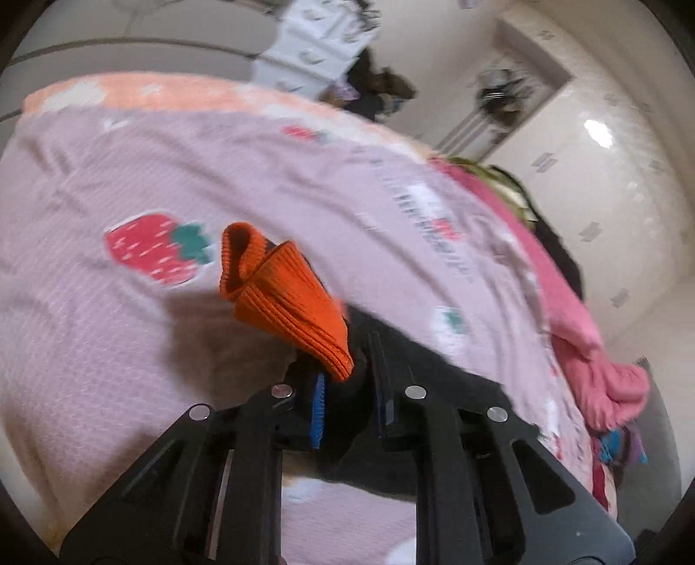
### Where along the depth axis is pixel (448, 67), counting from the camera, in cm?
206.6

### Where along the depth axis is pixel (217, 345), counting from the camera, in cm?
13.8

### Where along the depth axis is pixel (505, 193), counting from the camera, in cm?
99.6

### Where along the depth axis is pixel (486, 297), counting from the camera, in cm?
44.0

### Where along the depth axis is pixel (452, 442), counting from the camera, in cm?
5.2

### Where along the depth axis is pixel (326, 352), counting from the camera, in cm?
8.6

